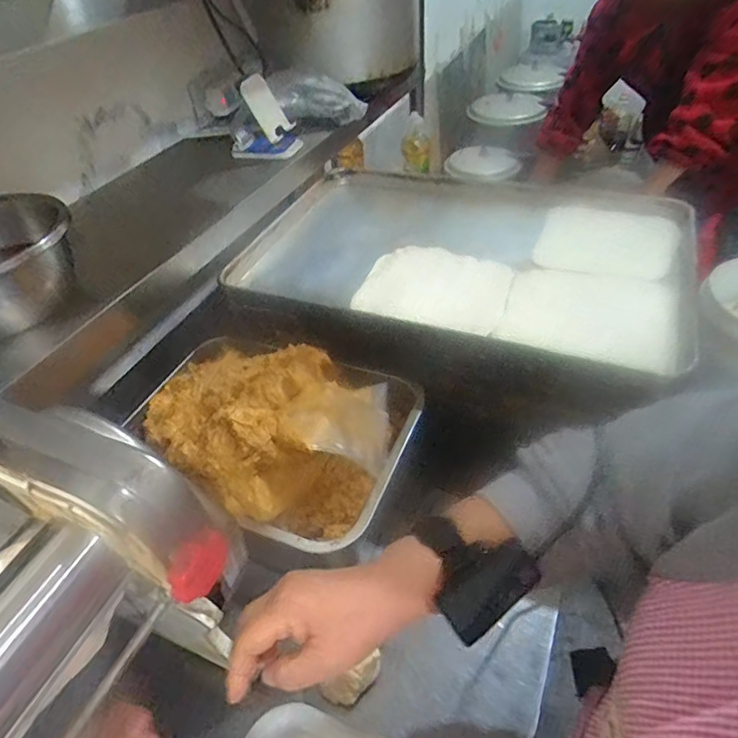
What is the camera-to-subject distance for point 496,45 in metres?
2.22

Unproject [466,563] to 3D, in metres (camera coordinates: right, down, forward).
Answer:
(0.066, 0.132, 0.350)

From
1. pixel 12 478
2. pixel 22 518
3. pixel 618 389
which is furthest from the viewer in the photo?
pixel 618 389

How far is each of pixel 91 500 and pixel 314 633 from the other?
0.17 metres

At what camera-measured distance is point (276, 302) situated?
2.237 feet

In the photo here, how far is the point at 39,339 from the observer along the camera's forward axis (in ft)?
1.90

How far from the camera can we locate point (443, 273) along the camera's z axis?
740mm

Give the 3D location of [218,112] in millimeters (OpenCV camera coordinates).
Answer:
(-296, -504, 1014)

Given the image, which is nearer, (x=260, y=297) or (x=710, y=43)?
(x=260, y=297)

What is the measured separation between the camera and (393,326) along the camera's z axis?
0.62 m

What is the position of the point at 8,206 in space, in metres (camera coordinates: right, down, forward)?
(-0.407, -0.184, 0.581)

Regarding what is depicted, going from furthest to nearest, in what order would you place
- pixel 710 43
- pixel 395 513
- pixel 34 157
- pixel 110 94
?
pixel 710 43 → pixel 110 94 → pixel 34 157 → pixel 395 513

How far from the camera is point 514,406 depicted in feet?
2.08

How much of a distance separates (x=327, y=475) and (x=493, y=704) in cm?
29.2

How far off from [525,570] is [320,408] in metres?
0.29

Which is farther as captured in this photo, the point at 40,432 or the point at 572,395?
the point at 572,395

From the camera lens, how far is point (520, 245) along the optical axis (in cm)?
94.4

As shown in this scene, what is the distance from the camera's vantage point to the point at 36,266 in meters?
0.56

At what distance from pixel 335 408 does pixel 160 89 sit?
728 millimetres

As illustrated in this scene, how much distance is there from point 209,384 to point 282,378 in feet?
0.30

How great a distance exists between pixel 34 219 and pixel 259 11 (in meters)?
0.58

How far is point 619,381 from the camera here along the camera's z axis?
0.56m

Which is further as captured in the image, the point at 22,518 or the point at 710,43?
the point at 710,43
